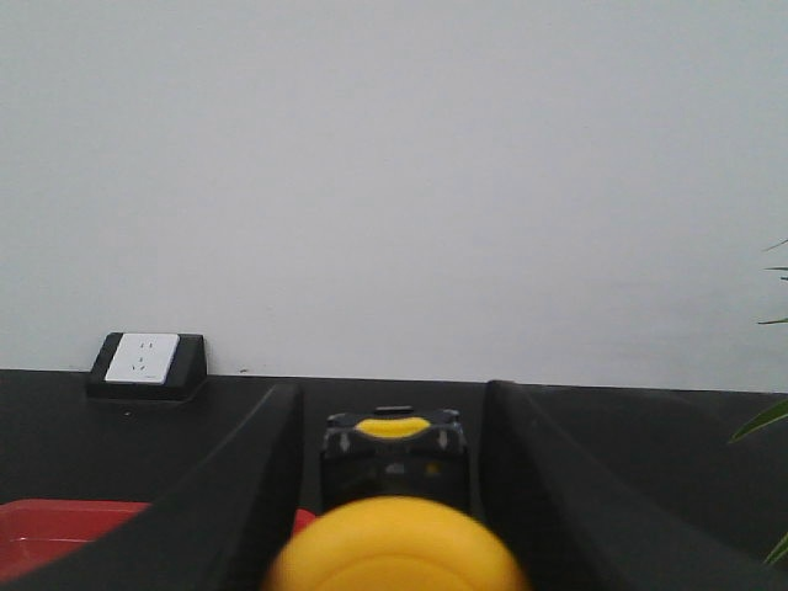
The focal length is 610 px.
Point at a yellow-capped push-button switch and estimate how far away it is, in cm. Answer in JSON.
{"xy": [378, 427], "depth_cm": 10.8}
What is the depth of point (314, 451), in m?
0.758
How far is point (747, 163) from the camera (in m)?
0.829
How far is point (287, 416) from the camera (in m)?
0.100
